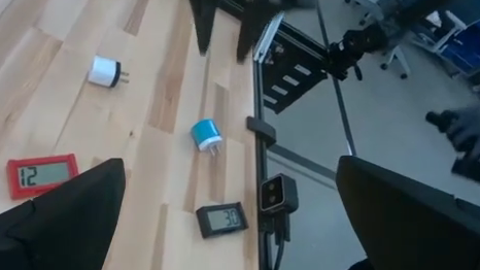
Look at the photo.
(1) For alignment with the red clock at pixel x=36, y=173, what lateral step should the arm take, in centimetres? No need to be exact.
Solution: 18 to the left
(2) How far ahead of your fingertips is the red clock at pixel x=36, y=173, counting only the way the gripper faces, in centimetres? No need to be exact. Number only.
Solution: 19
